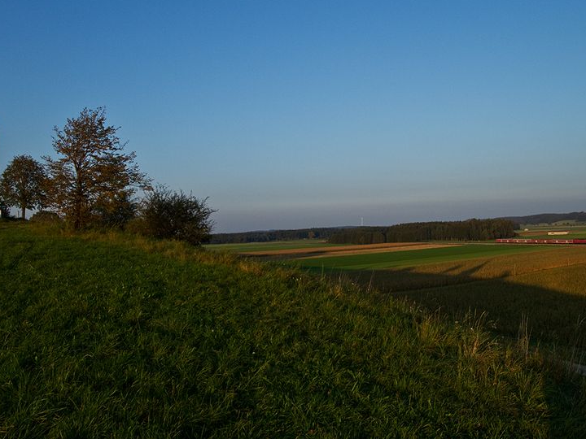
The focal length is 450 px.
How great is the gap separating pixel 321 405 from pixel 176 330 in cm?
265

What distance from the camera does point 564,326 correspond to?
23825 mm

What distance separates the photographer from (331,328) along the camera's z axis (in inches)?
295

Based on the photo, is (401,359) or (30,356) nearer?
(30,356)

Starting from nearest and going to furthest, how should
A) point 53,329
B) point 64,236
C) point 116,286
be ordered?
point 53,329 < point 116,286 < point 64,236

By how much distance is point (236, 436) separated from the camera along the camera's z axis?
4351 millimetres

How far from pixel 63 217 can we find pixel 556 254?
6499 cm

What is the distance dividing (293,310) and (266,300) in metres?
0.72

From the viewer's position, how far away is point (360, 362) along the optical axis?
633 cm

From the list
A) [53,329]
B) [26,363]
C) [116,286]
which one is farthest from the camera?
[116,286]

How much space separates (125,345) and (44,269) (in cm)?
540

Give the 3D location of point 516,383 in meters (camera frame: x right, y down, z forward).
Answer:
(3.03, 2.22, 6.15)

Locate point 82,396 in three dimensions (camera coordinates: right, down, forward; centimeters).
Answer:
(-212, 178, 460)

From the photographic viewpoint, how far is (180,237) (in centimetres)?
2153

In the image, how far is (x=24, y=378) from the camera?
15.9 feet

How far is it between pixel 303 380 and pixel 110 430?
2319mm

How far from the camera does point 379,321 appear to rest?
27.6 feet

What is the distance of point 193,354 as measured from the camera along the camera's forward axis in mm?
5823

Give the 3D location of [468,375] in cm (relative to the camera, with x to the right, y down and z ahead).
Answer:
(241, 214, 625)

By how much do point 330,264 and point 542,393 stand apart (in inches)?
2071

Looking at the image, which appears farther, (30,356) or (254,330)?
(254,330)

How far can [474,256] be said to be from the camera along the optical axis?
68.6 meters

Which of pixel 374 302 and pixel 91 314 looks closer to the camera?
pixel 91 314
